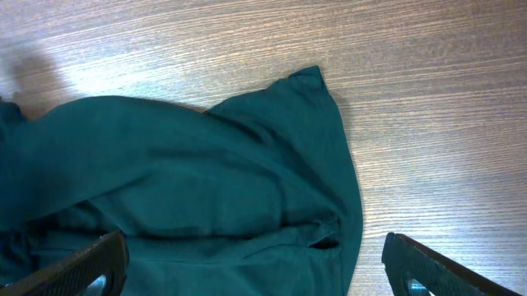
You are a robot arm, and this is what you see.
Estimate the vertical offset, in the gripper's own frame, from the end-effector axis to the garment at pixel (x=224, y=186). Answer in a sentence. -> You'd move 3.7 inches down.
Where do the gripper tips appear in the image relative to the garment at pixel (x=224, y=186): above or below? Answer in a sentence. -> In the image, the gripper tips are below the garment at pixel (x=224, y=186).
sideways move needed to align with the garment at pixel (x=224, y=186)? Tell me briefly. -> About 1.7 inches to the left, I think.
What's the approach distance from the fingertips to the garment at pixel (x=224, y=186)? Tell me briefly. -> 7.3 inches or so.
